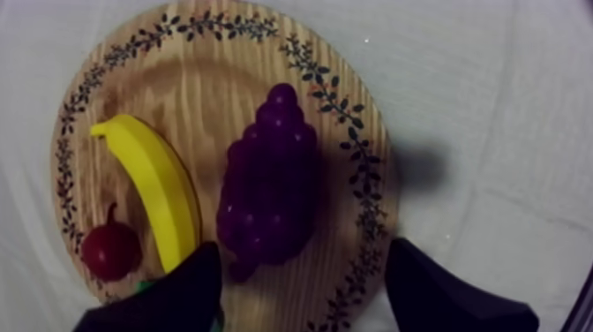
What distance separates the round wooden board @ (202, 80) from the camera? 0.259m
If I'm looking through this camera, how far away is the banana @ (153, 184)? 0.236m
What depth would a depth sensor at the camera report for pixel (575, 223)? 0.223m
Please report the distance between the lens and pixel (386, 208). 0.243m
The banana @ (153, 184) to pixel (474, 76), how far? 0.253m
